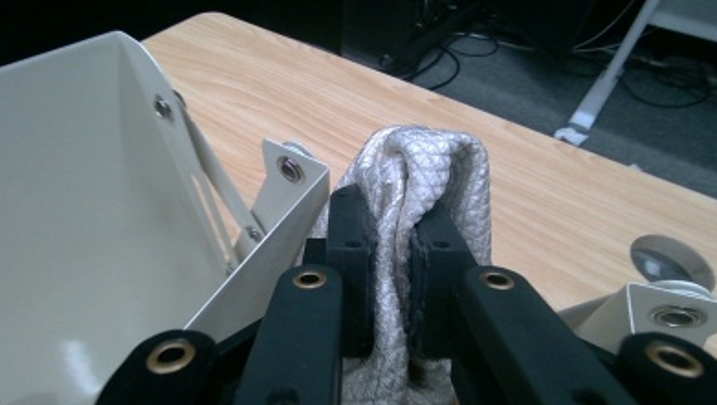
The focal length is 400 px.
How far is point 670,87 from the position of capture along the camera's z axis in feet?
5.002

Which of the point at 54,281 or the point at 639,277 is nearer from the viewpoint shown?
the point at 54,281

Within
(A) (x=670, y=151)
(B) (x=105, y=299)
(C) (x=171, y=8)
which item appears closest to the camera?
(B) (x=105, y=299)

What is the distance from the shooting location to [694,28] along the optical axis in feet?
4.178

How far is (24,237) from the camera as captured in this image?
14.1 centimetres

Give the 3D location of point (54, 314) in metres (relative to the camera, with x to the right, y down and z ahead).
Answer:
(-0.130, 0.048, 0.165)

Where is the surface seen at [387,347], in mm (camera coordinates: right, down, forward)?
(6, 30, 81)

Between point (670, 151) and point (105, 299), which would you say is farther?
point (670, 151)

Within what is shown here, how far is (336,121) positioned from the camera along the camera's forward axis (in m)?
0.364

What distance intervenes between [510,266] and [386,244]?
207mm

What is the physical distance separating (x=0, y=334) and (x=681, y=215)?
1.355 ft

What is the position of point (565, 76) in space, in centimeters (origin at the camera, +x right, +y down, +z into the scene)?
(80.3, -49.1, 156.4)

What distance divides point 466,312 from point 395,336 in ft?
0.062

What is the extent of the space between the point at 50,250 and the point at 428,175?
0.491ft

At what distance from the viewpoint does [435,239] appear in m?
0.082

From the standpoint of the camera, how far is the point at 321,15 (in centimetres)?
130.3

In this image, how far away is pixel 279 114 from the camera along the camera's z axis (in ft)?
1.210

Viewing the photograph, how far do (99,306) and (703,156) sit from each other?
1638mm

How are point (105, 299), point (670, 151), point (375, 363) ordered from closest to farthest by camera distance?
1. point (375, 363)
2. point (105, 299)
3. point (670, 151)

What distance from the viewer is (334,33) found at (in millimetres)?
1372

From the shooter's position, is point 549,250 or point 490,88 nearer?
point 549,250

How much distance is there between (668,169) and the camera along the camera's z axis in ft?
4.052

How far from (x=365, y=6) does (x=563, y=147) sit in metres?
1.174
